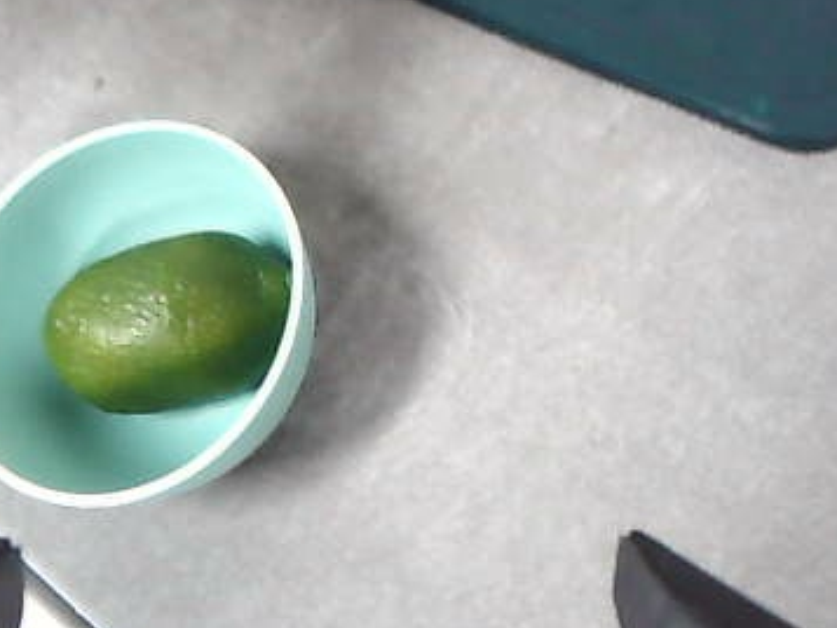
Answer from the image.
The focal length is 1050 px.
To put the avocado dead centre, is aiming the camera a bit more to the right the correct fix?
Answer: no
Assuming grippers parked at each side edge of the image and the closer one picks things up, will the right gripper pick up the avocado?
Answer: no
